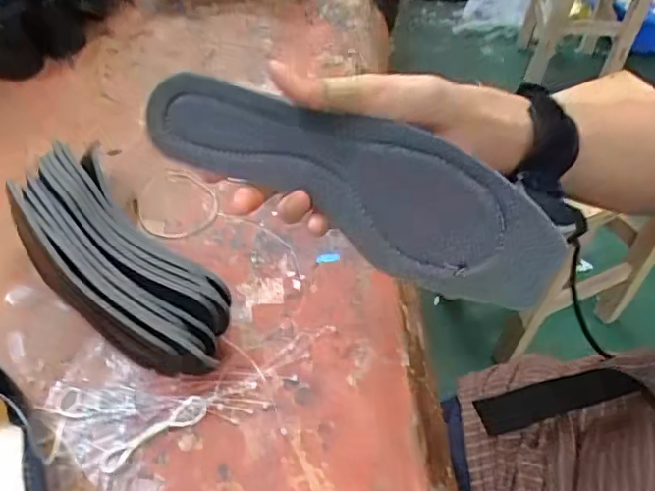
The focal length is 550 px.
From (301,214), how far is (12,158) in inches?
16.92

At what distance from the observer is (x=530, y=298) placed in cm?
27.9

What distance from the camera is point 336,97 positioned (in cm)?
29.7

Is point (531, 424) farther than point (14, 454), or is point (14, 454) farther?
point (531, 424)

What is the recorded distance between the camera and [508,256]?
280 millimetres

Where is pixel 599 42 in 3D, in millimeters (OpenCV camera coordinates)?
(854, -638, 1762)

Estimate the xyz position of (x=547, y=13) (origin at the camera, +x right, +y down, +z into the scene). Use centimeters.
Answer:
(60.8, -64.3, 154.6)

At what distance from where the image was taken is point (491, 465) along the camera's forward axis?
46.0 centimetres

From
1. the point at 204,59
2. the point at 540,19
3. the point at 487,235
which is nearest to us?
the point at 487,235

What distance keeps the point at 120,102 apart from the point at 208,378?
1.298 ft

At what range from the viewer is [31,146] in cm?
58.3

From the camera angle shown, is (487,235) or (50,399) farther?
(50,399)

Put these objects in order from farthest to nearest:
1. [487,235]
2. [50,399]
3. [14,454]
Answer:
[50,399], [14,454], [487,235]

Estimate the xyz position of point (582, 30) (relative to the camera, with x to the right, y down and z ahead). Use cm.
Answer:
(77.3, -65.1, 169.7)

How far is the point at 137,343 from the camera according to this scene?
400mm

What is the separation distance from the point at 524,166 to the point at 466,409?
0.811 feet

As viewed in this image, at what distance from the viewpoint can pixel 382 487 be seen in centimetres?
37.3

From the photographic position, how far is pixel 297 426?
1.315 ft

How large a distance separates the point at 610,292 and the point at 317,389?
0.899 metres

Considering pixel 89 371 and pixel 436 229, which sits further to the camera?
pixel 89 371

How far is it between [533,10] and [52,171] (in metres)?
1.491

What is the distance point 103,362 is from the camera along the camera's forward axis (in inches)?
17.04

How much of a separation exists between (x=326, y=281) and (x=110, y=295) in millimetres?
179
